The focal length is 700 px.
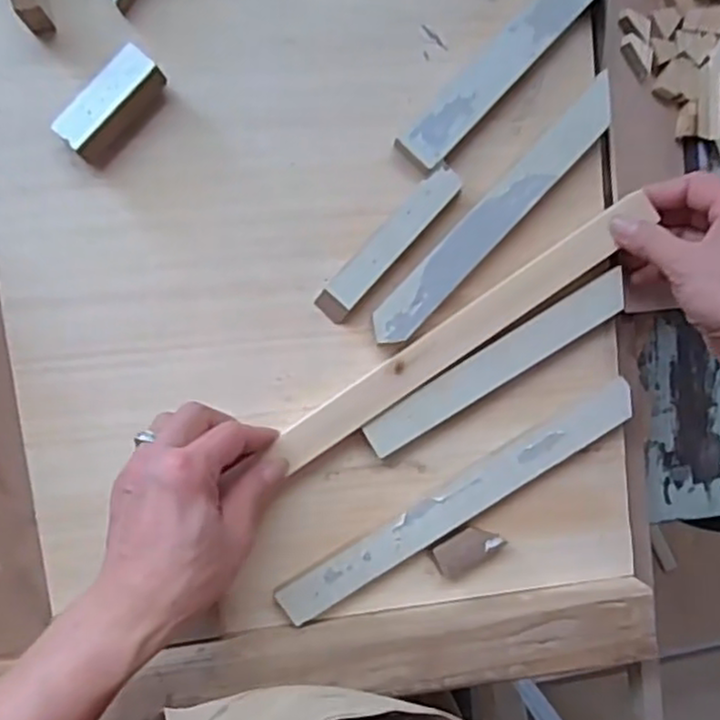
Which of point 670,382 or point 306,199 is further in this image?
point 670,382

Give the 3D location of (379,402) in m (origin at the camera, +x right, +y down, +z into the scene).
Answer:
(0.014, 0.031, 0.487)

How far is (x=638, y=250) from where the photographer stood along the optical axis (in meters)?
0.48

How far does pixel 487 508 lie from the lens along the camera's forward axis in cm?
49.2

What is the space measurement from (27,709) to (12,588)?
6.61 inches

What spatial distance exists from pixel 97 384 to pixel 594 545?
0.38 metres

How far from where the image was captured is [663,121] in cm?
55.3

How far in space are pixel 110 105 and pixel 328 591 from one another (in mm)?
350

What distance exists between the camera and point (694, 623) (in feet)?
4.48

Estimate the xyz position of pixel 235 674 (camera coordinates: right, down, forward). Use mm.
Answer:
(-86, 218, 469)

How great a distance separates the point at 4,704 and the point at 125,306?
259 millimetres

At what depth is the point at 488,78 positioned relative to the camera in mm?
501

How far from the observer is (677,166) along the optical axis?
0.56 metres

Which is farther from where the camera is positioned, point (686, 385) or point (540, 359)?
point (686, 385)

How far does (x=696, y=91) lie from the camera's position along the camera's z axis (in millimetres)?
554

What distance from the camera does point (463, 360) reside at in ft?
1.62

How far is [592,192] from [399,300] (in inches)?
6.40

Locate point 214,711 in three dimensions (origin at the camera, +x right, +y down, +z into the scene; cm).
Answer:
(-7.0, 16.9, 32.6)

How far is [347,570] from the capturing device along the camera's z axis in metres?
0.49

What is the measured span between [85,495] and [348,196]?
0.28 m
